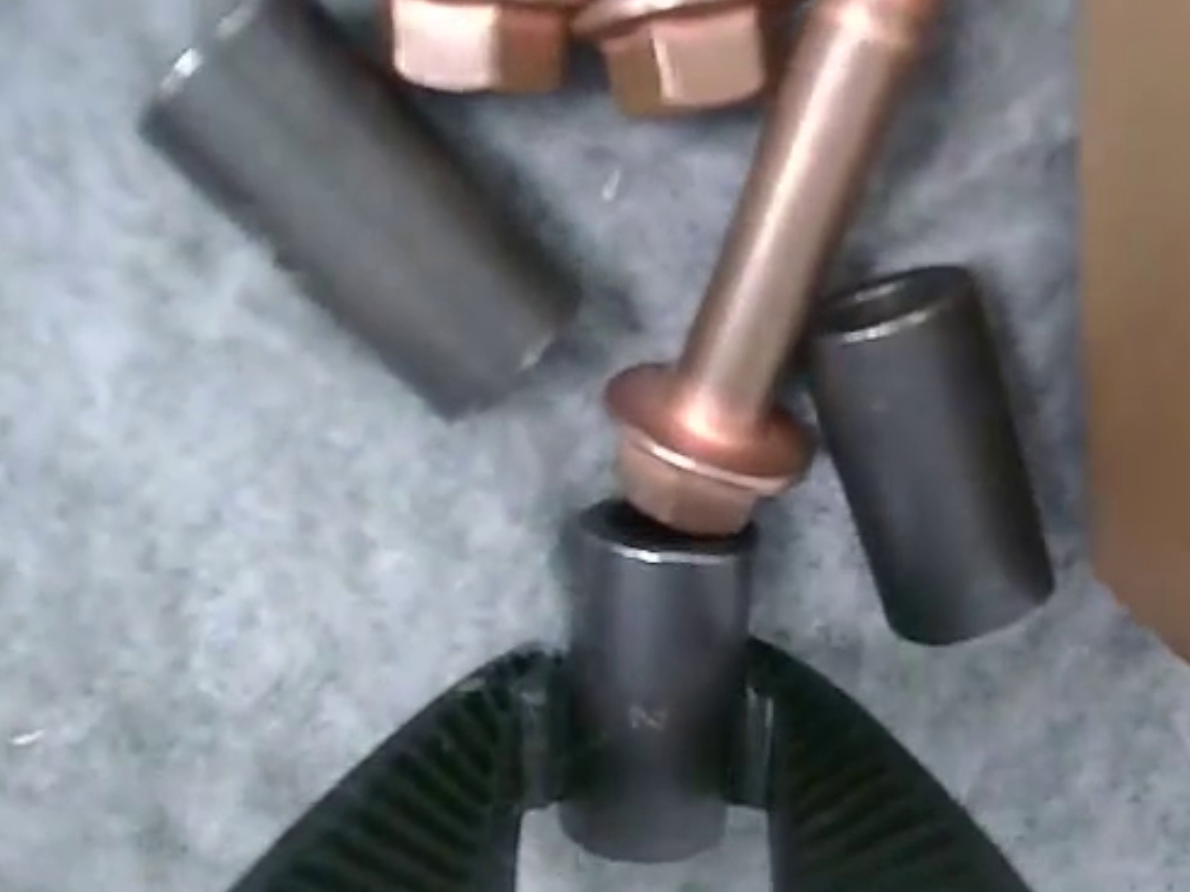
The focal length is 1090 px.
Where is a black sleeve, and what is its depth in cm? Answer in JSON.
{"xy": [653, 643], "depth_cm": 10.5}
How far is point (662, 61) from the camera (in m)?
0.091
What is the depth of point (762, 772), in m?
0.113
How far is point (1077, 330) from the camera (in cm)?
11.8
